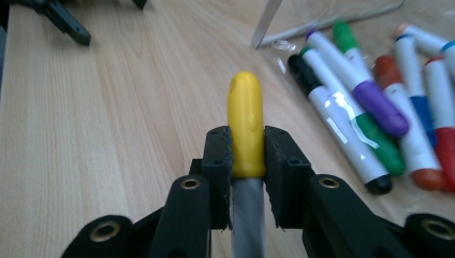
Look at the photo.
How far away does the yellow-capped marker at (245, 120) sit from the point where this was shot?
9.9 cm
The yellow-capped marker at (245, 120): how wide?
1.6 cm
